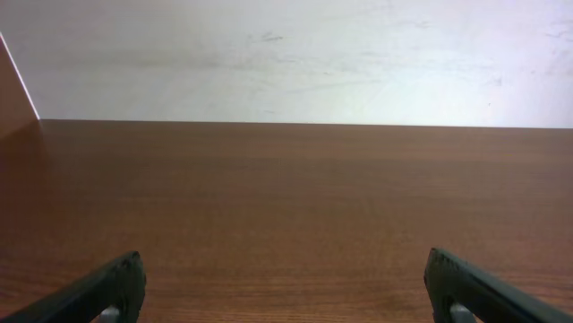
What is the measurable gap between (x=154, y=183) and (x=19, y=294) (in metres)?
0.193

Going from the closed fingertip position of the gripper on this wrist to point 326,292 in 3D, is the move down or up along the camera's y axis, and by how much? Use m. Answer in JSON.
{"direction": "down", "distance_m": 0.093}

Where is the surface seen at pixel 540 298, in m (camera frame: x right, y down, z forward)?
(0.245, 0.132, 0.280)

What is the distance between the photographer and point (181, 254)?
320mm

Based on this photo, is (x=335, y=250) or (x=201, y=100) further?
(x=201, y=100)

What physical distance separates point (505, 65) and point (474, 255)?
0.430 meters

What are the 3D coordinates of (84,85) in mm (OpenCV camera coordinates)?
(-414, -156, 587)

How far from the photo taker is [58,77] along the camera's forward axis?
0.578 m

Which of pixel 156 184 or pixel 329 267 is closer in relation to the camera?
pixel 329 267

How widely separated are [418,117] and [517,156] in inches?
7.40

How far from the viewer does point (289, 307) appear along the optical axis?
10.57 inches

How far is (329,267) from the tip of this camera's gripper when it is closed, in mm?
231

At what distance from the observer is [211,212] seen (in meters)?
0.380

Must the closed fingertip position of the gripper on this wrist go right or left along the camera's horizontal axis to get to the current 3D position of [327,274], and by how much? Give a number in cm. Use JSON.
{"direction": "right", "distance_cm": 4.2}

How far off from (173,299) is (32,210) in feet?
0.838

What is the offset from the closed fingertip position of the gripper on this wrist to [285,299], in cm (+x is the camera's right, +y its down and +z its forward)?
(-0.2, 9.6, 18.0)

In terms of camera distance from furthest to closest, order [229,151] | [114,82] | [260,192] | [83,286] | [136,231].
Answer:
[114,82], [229,151], [260,192], [136,231], [83,286]

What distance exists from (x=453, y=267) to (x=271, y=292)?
0.762 feet

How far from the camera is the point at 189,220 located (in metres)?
0.367

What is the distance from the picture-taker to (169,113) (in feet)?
2.019

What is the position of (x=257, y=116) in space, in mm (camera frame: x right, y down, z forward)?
(-64, -97, 617)

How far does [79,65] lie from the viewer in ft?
1.855

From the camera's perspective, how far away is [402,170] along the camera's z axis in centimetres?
47.5

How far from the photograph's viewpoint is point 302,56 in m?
0.554

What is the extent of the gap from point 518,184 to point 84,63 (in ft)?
2.614

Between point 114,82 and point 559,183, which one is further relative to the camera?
point 114,82

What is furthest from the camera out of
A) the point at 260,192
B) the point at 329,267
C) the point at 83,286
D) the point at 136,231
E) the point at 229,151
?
the point at 229,151
